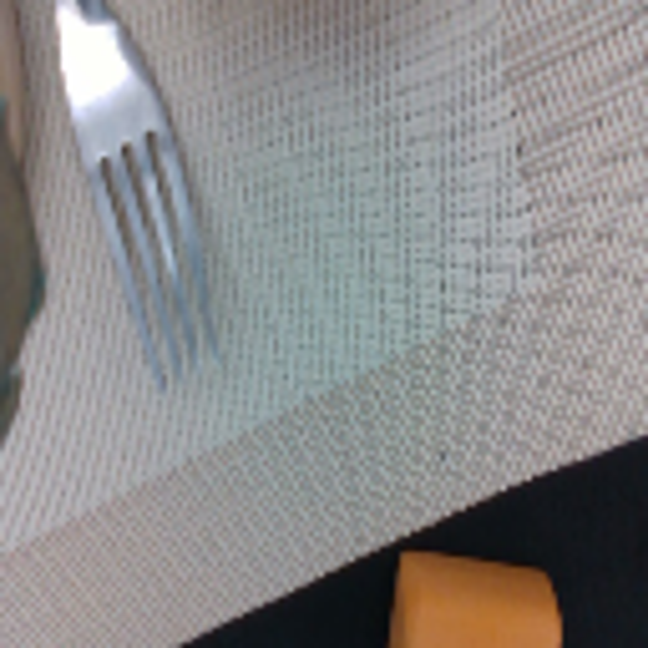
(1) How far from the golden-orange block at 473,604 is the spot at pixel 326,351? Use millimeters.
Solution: 69
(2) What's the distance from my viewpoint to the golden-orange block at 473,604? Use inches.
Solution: 7
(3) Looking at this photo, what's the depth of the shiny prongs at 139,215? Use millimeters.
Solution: 186
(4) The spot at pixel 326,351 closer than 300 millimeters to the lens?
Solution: yes
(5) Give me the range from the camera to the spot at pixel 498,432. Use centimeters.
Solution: 18
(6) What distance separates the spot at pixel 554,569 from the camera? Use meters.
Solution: 0.19
